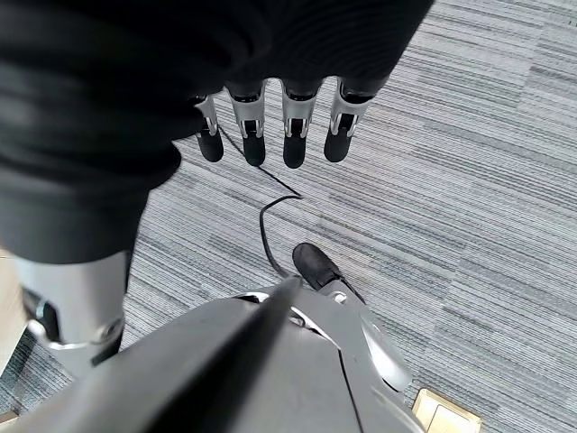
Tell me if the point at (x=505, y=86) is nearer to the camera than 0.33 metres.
No

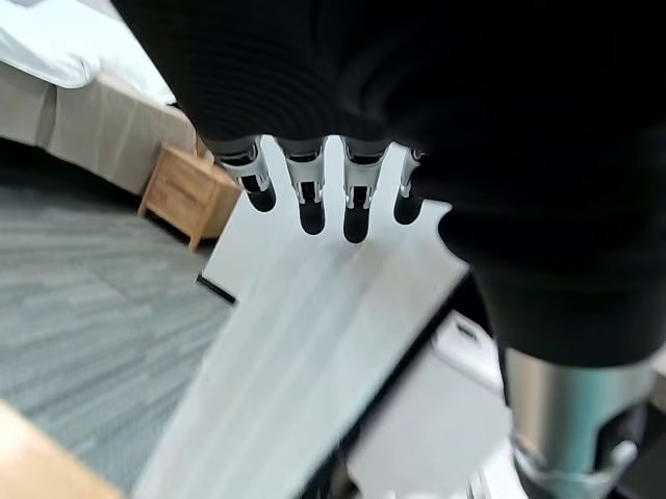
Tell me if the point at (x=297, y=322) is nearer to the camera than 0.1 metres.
No

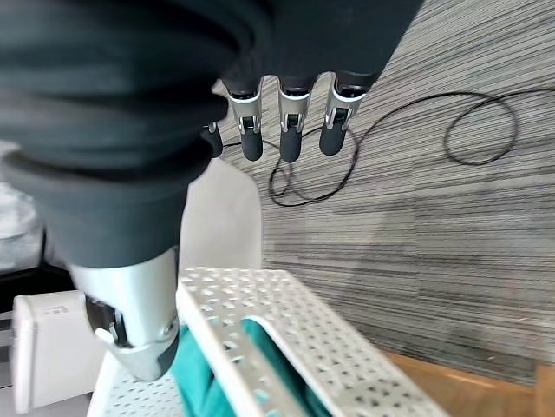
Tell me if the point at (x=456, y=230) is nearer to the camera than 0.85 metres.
Yes

